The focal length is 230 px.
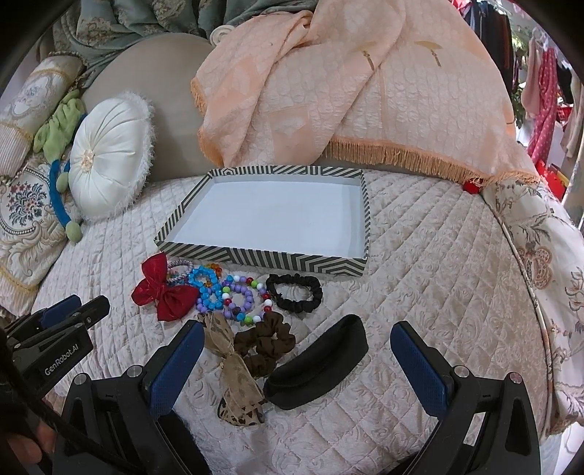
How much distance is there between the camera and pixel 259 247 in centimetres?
33.1

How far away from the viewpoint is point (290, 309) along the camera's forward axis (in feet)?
0.836

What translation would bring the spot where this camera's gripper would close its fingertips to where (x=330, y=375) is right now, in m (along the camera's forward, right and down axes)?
(0.045, 0.030, 0.063)

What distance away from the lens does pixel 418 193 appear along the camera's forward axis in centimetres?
39.6

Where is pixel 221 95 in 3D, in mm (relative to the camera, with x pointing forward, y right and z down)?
(377, -157, -355)

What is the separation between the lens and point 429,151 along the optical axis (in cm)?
39.5

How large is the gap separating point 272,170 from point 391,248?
0.279 m

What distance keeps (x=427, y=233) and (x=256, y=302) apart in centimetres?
28.8

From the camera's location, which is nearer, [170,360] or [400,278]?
[170,360]

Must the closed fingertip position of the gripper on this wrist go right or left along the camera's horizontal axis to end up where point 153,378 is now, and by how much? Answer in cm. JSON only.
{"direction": "left", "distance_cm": 5.2}

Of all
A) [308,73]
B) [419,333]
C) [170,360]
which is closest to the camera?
[170,360]

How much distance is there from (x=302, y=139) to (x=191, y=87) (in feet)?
1.071

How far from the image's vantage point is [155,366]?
0.067 metres

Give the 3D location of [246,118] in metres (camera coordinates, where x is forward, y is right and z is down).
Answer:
(0.408, -0.102, -0.303)

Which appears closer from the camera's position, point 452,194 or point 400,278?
point 400,278

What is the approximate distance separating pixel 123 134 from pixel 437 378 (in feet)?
2.223

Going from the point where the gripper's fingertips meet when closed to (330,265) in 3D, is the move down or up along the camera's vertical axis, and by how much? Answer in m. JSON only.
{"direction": "up", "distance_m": 0.029}

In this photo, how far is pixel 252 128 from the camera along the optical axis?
17.60 inches

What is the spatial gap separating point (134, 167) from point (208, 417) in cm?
55.9

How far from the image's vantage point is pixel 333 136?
1.365ft

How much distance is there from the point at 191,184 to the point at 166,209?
11.5 centimetres

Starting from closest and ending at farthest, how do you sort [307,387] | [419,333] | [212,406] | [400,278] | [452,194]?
[307,387] < [212,406] < [419,333] < [400,278] < [452,194]

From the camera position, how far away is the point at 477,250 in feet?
0.946

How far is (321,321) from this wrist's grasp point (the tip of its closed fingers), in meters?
0.127

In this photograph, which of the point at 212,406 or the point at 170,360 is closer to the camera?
the point at 170,360

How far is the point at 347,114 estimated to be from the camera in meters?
0.375

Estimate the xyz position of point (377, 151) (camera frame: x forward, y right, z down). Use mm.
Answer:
(420, 179, -230)
